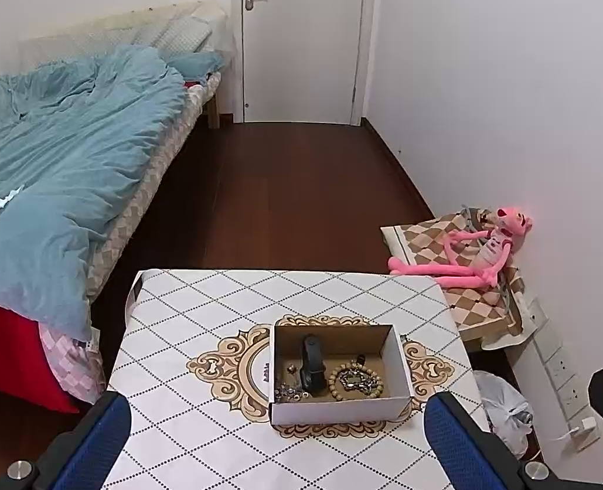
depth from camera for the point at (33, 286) Roughly 47.0 cm.
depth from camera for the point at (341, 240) Roughly 151.7 cm.
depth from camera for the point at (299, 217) Roughly 162.4 cm.
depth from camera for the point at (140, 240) Roughly 142.6 cm.
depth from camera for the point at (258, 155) Roughly 211.4 cm.
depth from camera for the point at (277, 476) Roughly 38.1 cm.
